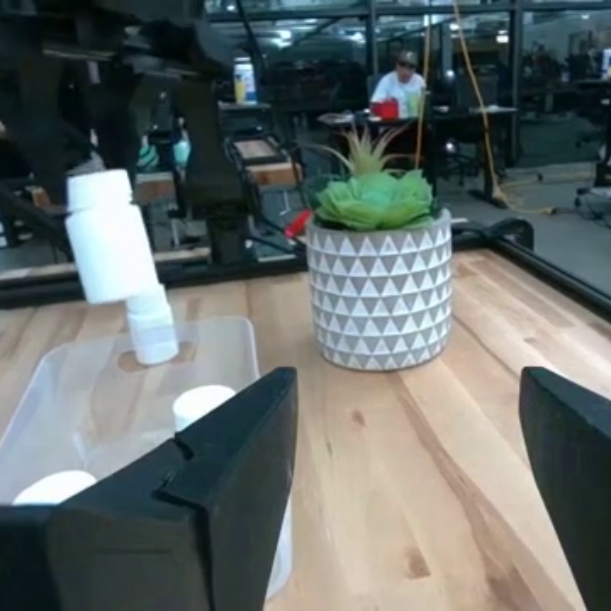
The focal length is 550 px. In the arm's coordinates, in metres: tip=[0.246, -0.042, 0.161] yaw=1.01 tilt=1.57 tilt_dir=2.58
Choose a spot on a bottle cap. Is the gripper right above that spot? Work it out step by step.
Bottle cap: pixel (102, 187)
Where the gripper would land: below the picture
Offset right in the picture: about -0.152 m
Offset up in the picture: about 0.202 m
Picture right, in the arm's axes = (cos(yaw), sin(yaw)) = (cos(1.01), sin(1.01)) = (0.532, 0.847)
Picture up, in the arm's axes = (-sin(yaw), cos(yaw)) = (-0.847, 0.532)
Move = offset right * picture right + offset up * picture up = -0.152 * (0.532, 0.847) + 0.202 * (-0.847, 0.532) = (-0.252, -0.021) m
Target = tip + move = (0.246, -0.042) + (-0.252, -0.021) = (-0.006, -0.063) m
Length of the move = sqrt((-0.252)^2 + (-0.021)^2) = 0.253 m
Lined up (within 0.02 m)? 0.253 >= 0.02, so no
